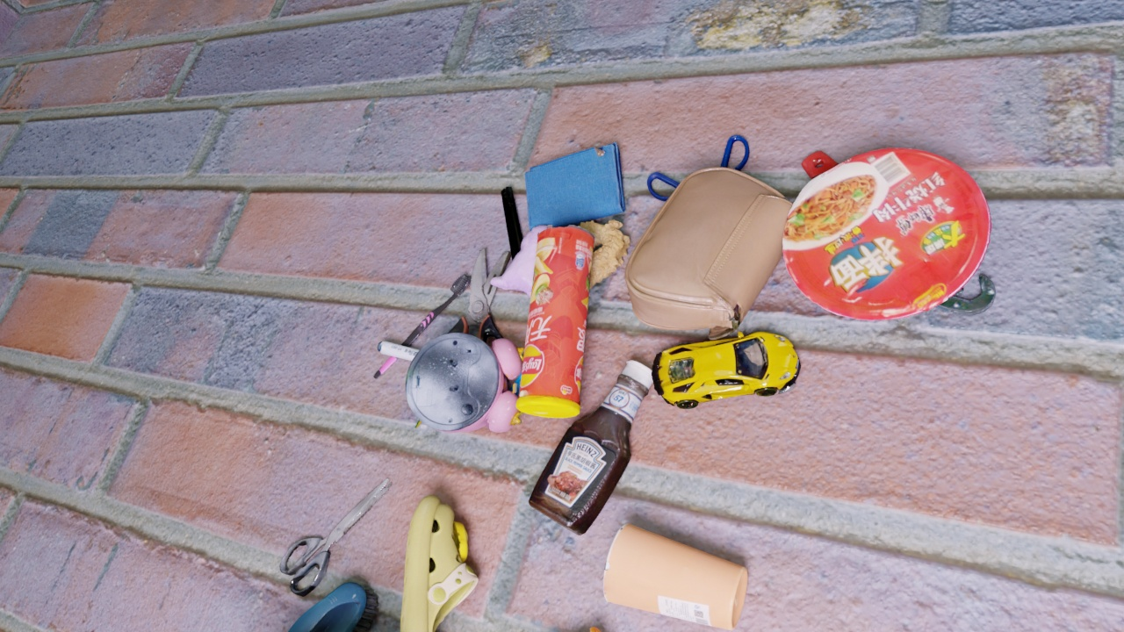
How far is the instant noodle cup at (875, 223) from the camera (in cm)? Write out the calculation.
Opposite edges: (782, 237), (989, 237)
Real size across the view ~ 21.1 cm
Size in the image = 989 - 782 = 207 px
Focal length ~ 810 px
Depth = focal length * real size / size in the image = 810 * 21.1 / 207 = 82.6 cm
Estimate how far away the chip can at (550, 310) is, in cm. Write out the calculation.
Opposite edges: (564, 226), (547, 417)
Real size across the view ~ 21.9 cm
Size in the image = sqrt((564 - 547)**2 + (417 - 226)**2) = 192 px
Depth = focal length * real size / size in the image = 810 * 21.9 / 192 = 92.4 cm
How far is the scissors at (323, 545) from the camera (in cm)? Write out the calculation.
Opposite edges: (384, 479), (299, 596)
Real size across the view ~ 17.8 cm
Size in the image = sqrt((384 - 299)**2 + (596 - 479)**2) = 145 px
Depth = focal length * real size / size in the image = 810 * 17.8 / 145 = 99.4 cm
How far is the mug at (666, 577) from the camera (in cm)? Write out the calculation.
Opposite edges: (606, 560), (746, 593)
Real size across the view ~ 13.7 cm
Size in the image = sqrt((746 - 606)**2 + (593 - 560)**2) = 144 px
Depth = focal length * real size / size in the image = 810 * 13.7 / 144 = 77.1 cm
